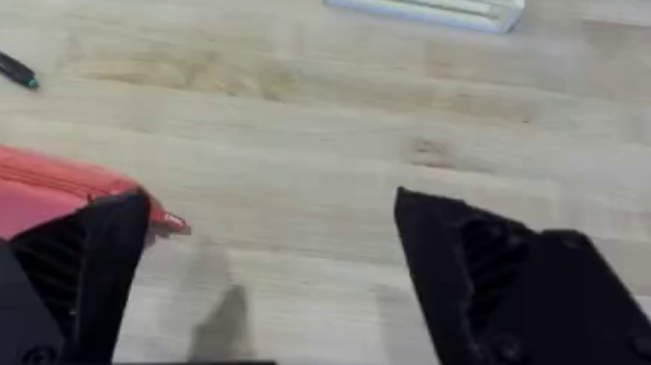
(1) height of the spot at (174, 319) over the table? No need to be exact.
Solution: Approximately 0 in
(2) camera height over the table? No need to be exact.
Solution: Approximately 17 in
